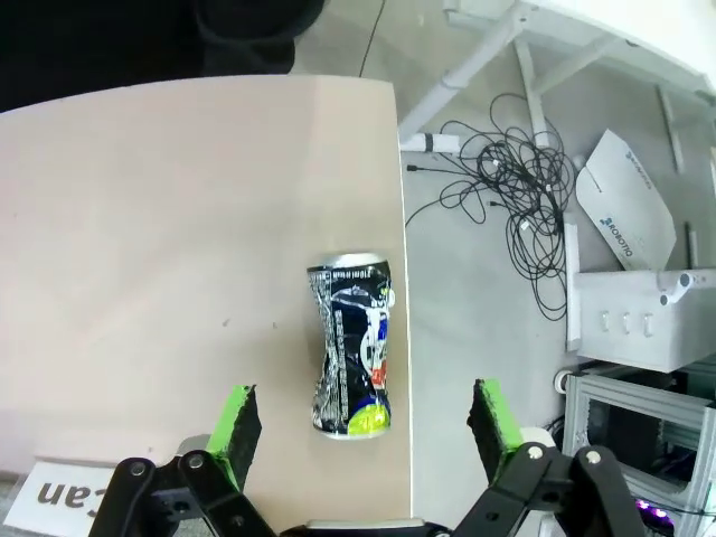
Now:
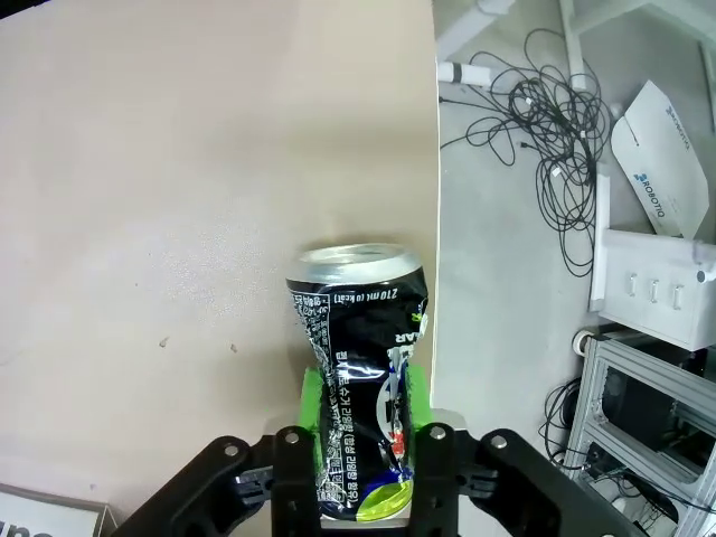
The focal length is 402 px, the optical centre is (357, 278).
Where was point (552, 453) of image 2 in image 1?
hidden
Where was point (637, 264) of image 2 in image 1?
[607, 301]
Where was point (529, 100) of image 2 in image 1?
[496, 161]
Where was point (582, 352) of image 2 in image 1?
[563, 390]
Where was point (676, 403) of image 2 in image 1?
[662, 427]
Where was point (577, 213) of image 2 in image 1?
[548, 261]
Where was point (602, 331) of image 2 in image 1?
[581, 369]
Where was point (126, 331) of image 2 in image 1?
[193, 318]
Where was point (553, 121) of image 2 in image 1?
[519, 179]
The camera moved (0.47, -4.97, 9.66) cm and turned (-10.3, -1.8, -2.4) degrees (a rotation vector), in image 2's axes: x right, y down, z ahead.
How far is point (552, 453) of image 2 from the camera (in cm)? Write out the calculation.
Same point in image 1: hidden, so can't triangulate
Depth by eye ≈ 128.6 cm
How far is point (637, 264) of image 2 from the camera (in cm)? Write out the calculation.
Same point in image 1: (607, 301)
Lens distortion: too large to triangulate
Depth by eye ≈ 102.3 cm
